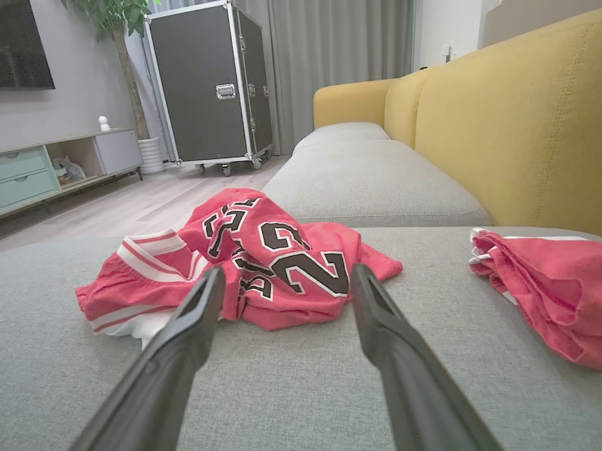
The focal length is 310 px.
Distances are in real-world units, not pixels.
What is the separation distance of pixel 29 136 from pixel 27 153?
1.618 ft

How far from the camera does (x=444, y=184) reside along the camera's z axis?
78.5 centimetres

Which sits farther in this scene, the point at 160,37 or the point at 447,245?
the point at 160,37

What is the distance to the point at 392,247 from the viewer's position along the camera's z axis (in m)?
0.410

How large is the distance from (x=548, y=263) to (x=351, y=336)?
18.0 centimetres

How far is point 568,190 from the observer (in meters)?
0.557

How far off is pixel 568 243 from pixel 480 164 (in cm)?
53.0

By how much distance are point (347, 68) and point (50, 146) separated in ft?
9.538

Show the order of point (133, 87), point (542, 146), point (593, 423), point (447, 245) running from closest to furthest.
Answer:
point (593, 423)
point (447, 245)
point (542, 146)
point (133, 87)

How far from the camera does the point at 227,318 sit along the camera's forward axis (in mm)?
262

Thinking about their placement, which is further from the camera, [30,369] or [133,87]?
[133,87]

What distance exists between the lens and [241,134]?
269.8 centimetres

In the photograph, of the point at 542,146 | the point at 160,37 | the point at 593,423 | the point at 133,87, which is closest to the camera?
the point at 593,423

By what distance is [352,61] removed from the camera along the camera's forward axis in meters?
3.434

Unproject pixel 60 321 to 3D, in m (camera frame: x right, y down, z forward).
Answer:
(-0.252, 0.100, 0.299)

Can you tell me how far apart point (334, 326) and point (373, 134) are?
6.005ft

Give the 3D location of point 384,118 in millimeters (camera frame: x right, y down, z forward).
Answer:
(692, -886, 2688)

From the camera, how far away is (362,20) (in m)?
3.302

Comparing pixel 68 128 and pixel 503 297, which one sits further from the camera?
pixel 68 128

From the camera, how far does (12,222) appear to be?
206.3cm

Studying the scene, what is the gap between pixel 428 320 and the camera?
269mm

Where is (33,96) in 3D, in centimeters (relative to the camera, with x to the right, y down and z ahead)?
(-205.8, -100.0, 228.0)

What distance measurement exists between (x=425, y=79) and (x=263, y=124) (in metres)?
1.941
